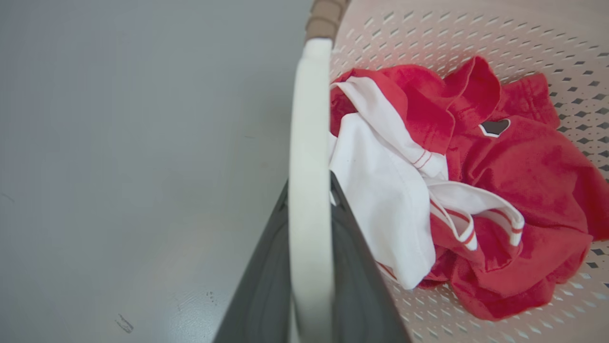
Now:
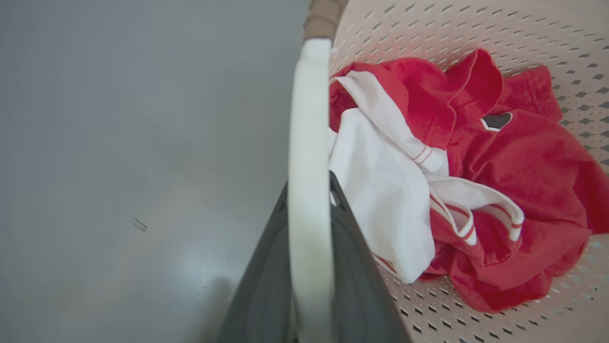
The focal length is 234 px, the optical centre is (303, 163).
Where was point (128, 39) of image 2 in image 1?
[95, 83]
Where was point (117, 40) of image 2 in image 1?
[80, 84]
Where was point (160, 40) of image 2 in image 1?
[136, 83]
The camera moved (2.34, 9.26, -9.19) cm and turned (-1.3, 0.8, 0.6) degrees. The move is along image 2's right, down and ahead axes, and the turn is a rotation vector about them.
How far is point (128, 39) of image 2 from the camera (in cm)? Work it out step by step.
Match in image 1: (95, 83)
Lens distortion: too large to triangulate
Depth ≈ 34.0 cm
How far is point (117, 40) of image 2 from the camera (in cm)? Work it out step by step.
Match in image 1: (80, 84)
Lens distortion: too large to triangulate
Depth ≈ 33.7 cm
